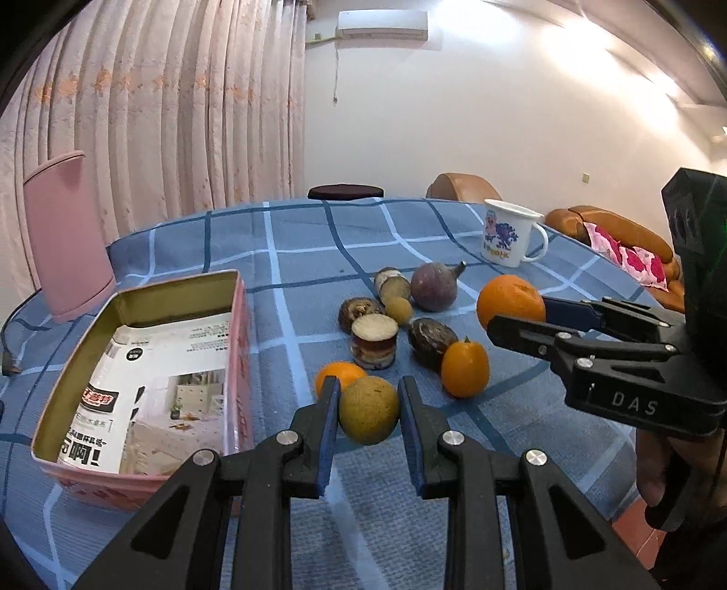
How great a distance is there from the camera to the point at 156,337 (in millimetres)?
214

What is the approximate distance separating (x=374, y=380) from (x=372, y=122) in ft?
8.78

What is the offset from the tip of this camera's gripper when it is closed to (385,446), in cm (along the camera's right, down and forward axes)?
(1.1, 4.4, 2.1)

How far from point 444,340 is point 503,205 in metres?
0.34

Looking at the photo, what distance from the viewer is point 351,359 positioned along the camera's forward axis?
21.6cm

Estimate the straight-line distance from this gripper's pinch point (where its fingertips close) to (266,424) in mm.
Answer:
76

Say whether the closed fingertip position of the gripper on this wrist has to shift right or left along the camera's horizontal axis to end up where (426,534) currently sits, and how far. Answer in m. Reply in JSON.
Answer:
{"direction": "right", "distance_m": 0.030}

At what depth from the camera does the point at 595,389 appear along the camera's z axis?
0.07m

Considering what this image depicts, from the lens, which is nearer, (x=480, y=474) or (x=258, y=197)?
(x=480, y=474)

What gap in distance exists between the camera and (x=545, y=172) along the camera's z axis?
80.72 inches

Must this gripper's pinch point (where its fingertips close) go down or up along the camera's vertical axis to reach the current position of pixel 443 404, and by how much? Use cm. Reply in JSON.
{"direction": "down", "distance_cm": 2.8}

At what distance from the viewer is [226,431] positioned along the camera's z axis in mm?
103

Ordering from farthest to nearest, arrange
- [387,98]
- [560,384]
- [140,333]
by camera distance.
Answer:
[387,98] → [140,333] → [560,384]

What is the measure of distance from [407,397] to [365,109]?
8.925 feet

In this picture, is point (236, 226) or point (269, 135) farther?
point (269, 135)

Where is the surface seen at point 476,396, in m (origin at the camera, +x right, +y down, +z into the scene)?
(0.080, 0.061, 0.186)

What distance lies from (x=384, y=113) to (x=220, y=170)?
1.62 m

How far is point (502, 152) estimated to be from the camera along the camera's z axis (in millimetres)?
2064

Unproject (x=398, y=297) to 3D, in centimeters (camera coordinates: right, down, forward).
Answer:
(3.2, -1.6, 27.7)

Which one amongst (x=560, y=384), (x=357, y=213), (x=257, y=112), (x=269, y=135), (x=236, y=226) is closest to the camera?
(x=560, y=384)

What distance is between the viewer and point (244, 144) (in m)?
1.44

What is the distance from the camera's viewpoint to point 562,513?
0.04 metres

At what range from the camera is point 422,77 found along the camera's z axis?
180.1 centimetres

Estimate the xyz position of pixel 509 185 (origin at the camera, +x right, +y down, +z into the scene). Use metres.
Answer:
(1.354, -1.213, 2.209)

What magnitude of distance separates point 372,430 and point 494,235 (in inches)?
15.62

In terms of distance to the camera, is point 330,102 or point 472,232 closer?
point 472,232

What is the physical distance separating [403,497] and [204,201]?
4.977 ft
